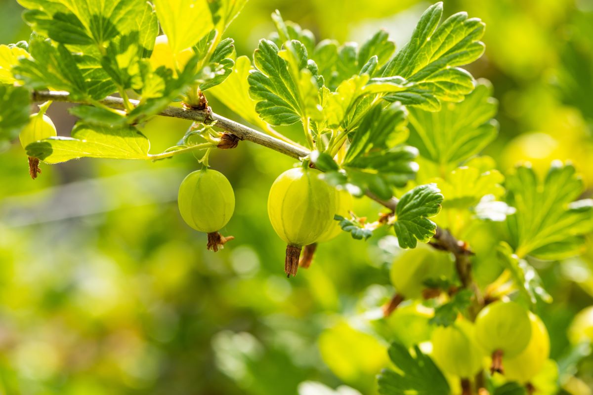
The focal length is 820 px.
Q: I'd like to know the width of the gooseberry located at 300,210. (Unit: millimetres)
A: 15
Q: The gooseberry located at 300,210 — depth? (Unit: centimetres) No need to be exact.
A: 19
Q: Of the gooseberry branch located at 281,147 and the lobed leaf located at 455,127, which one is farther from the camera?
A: lobed leaf
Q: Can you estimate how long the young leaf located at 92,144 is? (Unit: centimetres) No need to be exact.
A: 3
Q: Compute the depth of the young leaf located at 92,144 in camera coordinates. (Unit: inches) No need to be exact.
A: 8
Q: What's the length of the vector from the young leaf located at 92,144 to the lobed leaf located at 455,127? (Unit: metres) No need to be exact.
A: 0.11
